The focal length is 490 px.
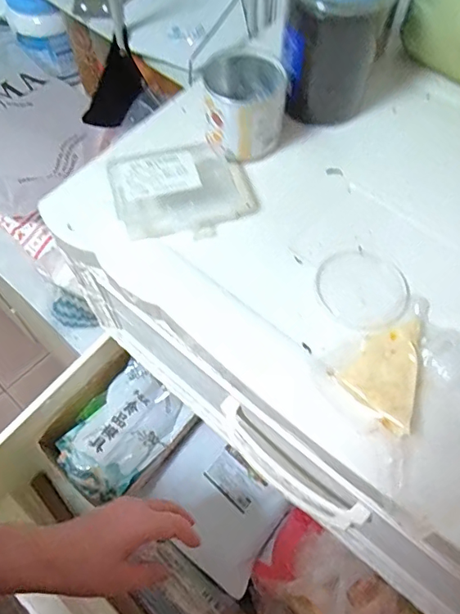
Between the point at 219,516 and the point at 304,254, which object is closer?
the point at 304,254

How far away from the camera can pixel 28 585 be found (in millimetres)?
347

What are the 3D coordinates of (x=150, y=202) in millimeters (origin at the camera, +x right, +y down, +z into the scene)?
(-62, -82, 381)

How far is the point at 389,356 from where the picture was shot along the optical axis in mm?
331

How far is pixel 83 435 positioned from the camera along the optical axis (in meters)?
0.591

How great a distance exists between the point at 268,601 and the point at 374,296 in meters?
0.392

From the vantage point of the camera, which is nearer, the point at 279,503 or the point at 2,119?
the point at 279,503

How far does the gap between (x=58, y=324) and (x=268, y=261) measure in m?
0.441

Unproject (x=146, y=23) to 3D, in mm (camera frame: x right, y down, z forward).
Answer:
(-109, -367, 630)

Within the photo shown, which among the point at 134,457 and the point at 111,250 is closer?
the point at 111,250

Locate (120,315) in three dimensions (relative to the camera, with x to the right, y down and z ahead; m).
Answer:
(-0.118, 0.009, 0.527)

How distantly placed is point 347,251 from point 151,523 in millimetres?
276

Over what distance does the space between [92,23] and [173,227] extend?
0.478m

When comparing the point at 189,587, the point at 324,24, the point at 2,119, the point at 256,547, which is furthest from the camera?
the point at 2,119

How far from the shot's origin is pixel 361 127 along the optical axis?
45.6 cm

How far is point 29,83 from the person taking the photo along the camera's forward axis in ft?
2.634

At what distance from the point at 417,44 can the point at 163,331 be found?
0.358 m

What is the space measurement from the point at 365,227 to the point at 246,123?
0.130m

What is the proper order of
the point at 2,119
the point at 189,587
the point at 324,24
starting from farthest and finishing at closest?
the point at 2,119 > the point at 189,587 > the point at 324,24

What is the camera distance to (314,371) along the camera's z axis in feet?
1.094

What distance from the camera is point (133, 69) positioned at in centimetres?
66.3

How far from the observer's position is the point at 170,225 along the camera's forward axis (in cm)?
39.3

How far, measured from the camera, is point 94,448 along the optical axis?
578 millimetres
